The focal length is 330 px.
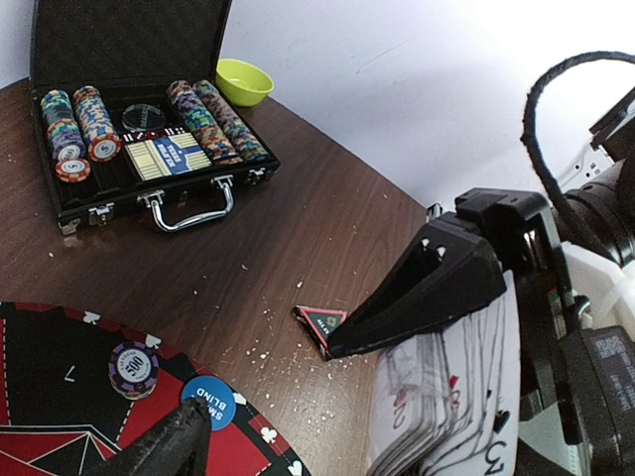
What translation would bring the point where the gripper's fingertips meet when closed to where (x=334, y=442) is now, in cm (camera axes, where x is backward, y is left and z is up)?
(-19.7, -0.6, -13.9)

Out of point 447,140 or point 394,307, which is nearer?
point 394,307

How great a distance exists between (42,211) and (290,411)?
0.319m

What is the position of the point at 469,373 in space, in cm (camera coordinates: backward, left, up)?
(-8.8, -4.2, -3.7)

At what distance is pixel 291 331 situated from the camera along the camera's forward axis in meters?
0.344

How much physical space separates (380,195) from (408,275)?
483 mm

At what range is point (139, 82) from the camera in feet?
1.257

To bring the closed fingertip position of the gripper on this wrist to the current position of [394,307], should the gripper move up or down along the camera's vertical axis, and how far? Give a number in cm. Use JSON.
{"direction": "up", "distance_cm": 2.9}

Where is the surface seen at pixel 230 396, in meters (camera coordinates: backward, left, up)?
(-0.262, 0.084, -0.129)

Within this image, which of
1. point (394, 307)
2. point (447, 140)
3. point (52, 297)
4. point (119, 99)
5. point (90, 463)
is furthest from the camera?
point (447, 140)

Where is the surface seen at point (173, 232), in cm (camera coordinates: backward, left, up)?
(-33.3, 16.6, 1.6)

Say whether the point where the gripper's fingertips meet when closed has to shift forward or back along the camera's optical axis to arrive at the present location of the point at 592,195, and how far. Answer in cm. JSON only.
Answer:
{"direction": "forward", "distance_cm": 2.9}

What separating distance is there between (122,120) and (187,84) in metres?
0.114

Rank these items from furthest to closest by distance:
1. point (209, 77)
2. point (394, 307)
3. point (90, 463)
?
point (209, 77)
point (90, 463)
point (394, 307)

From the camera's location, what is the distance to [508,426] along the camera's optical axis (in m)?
0.067

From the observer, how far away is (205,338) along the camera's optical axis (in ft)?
0.946

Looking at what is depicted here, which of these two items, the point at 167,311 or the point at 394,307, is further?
the point at 167,311

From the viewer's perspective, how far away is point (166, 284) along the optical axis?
0.973 feet

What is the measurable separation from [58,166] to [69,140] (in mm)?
30

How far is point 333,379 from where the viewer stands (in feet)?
1.101

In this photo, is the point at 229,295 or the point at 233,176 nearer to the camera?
the point at 229,295

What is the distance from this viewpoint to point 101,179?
0.296m

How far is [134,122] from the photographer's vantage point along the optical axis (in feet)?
1.217

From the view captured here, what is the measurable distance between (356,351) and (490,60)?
618 mm

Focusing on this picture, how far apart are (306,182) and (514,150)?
1.429ft

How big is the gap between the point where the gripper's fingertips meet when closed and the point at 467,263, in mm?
68

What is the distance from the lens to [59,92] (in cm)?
28.5
